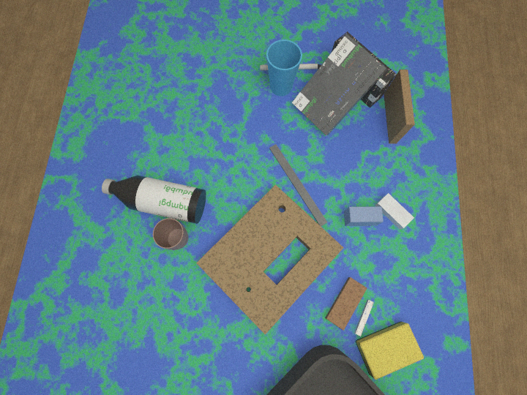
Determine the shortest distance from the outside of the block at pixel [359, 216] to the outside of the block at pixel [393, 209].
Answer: 0.4 inches
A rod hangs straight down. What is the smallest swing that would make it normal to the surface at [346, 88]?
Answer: 37°
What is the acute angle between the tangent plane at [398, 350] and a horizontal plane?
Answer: 0°
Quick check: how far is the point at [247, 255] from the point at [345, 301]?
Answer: 7.9 inches
